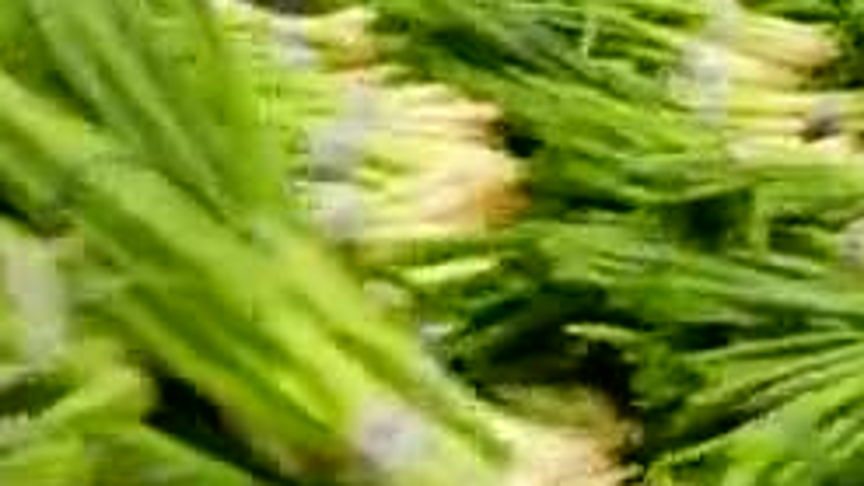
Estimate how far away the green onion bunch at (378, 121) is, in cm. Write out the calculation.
Edges: (216, 0), (514, 208)
Real size ≈ 24.0 cm
Size in the image = sqrt((514 - 216)^2 + (208 - 0)^2) = 363 px
Focal length ≈ 3050 px
Distance = focal length * real size / size in the image = 3050 * 24.0 / 363 = 201.7 cm
